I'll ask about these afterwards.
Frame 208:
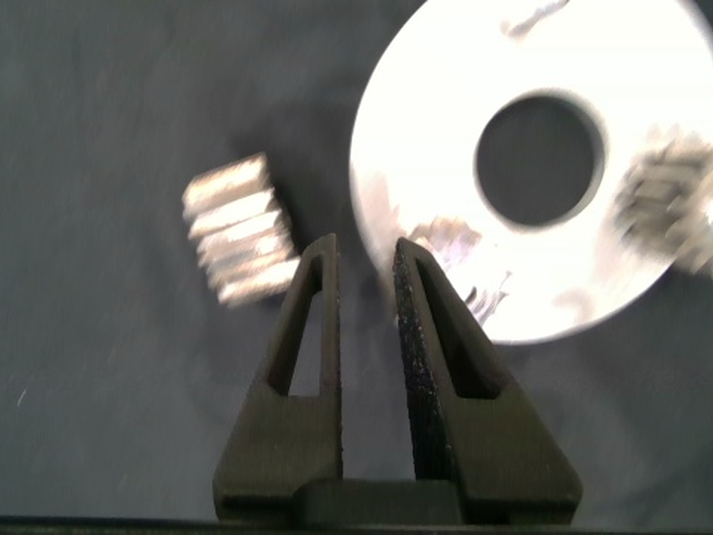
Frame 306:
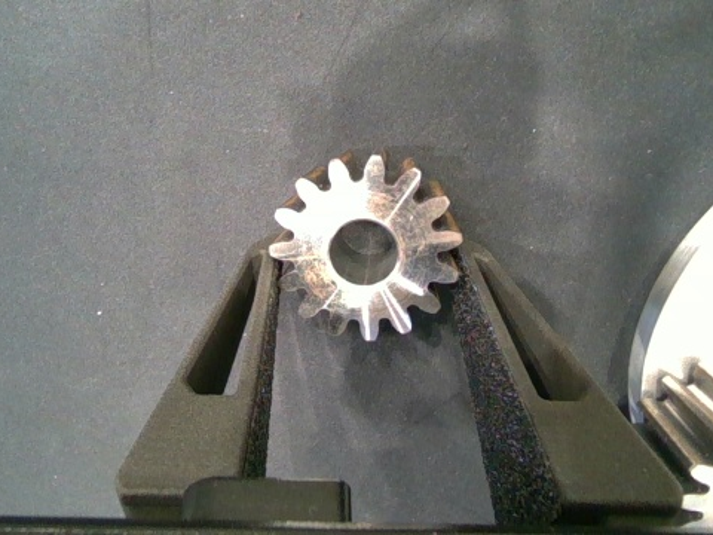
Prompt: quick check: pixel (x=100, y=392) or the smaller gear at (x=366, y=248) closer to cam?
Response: smaller gear at (x=366, y=248)

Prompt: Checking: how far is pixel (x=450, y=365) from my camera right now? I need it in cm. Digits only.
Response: 14.1

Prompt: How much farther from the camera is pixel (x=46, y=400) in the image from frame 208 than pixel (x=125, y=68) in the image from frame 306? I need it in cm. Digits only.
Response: 6.6

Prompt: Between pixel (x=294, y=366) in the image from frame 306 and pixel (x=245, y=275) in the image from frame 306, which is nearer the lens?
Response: pixel (x=245, y=275) in the image from frame 306

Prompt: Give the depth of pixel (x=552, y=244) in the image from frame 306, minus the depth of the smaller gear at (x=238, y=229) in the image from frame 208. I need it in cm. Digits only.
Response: -3.3

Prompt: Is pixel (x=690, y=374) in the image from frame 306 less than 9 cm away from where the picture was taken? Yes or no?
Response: no

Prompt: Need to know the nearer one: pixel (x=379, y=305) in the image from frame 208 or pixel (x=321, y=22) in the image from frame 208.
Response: pixel (x=321, y=22) in the image from frame 208

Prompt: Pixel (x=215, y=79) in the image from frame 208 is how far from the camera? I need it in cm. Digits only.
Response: 16.6

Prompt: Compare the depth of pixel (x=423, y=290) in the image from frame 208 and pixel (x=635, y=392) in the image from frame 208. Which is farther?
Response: pixel (x=635, y=392) in the image from frame 208

